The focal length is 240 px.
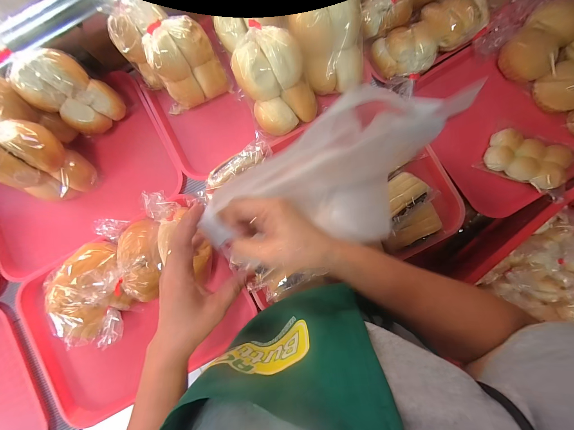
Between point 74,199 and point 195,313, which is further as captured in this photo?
point 74,199

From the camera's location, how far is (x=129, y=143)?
535 mm

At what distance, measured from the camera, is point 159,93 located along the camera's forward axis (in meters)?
0.497

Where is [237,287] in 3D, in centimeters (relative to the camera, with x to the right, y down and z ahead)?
(-5.5, 8.2, 27.3)

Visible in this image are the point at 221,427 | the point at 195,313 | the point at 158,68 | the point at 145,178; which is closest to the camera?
the point at 221,427

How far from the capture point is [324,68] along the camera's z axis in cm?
39.7

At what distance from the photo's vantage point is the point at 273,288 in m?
0.410

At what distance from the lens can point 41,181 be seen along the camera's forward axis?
420 mm

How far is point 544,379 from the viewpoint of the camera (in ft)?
0.556

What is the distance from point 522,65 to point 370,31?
28.1cm

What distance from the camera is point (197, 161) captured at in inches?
19.25

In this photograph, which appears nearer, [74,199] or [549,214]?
[549,214]

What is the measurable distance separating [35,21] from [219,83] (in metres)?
0.281

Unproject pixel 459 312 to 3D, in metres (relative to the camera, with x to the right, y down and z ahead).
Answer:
(0.162, 0.092, 0.228)

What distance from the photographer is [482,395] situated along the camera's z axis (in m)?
0.165

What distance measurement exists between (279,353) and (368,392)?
98mm

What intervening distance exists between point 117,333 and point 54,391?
20.5cm

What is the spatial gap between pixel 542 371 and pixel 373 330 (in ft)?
0.379

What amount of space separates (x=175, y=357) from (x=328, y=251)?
18.8cm

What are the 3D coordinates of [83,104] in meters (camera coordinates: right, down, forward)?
(-0.359, -0.196, 0.428)

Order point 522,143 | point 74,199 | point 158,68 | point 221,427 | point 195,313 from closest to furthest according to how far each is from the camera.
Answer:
1. point 221,427
2. point 195,313
3. point 158,68
4. point 522,143
5. point 74,199

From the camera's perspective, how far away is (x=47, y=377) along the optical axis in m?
0.450

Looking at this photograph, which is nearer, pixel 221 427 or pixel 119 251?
pixel 221 427
